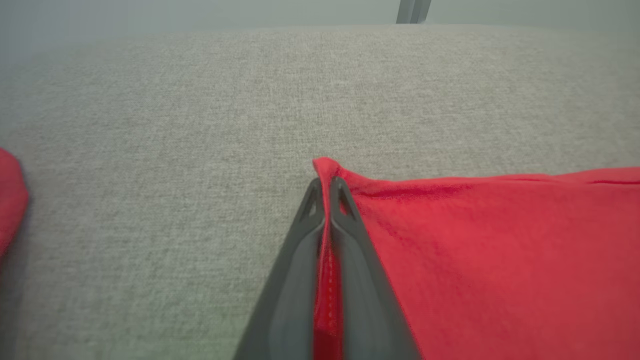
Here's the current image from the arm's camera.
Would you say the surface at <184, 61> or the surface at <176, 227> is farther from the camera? The surface at <184, 61>
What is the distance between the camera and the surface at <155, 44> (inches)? 7.0 inches
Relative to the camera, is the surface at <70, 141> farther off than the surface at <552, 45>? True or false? False
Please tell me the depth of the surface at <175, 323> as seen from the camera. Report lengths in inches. 2.9 inches
